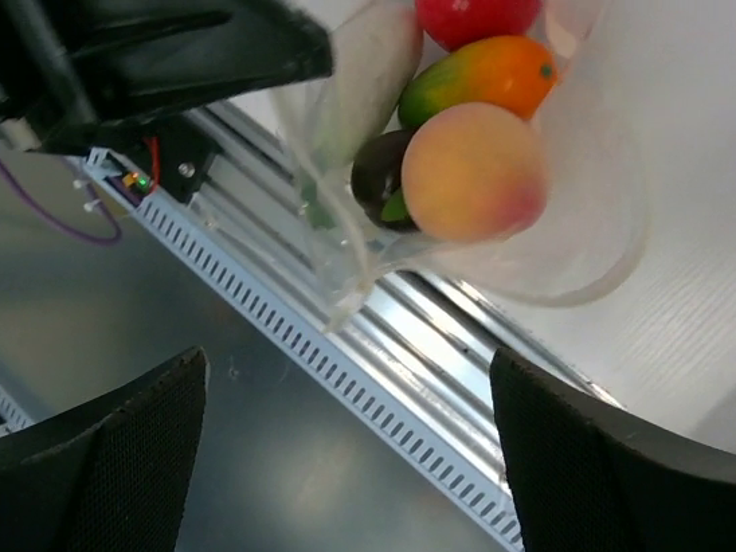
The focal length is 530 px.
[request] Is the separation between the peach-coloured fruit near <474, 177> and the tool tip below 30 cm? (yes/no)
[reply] Yes.
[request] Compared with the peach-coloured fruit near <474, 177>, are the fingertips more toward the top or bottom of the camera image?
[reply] The fingertips are nearer the bottom of the camera image than the peach-coloured fruit near <474, 177>.
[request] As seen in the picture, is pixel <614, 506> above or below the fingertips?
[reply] In the picture, pixel <614, 506> is below the fingertips.
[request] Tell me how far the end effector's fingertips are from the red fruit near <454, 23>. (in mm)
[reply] Measured at the fingertips, my distance to the red fruit near <454, 23> is 253 mm.
